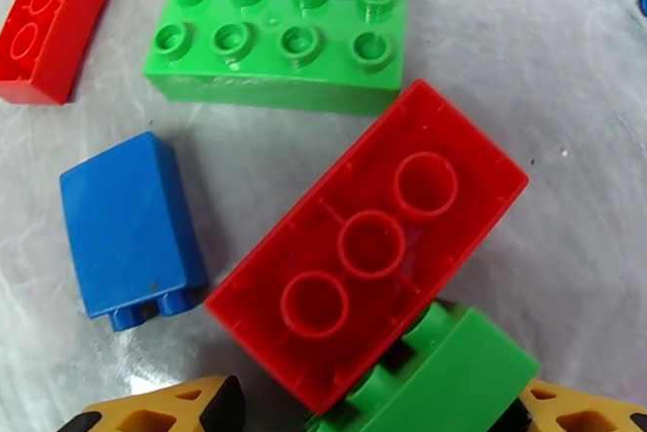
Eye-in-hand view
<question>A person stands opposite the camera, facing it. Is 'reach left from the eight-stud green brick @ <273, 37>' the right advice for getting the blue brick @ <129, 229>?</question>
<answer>no</answer>
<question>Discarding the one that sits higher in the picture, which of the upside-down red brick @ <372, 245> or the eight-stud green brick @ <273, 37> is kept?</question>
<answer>the upside-down red brick</answer>
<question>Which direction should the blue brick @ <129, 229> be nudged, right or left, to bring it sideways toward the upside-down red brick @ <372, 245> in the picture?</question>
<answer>right</answer>
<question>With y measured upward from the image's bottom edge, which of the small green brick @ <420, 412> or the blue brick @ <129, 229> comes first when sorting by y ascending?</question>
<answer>the small green brick</answer>
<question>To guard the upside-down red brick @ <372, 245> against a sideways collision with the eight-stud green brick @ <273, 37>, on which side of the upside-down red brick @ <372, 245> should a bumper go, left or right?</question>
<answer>left</answer>
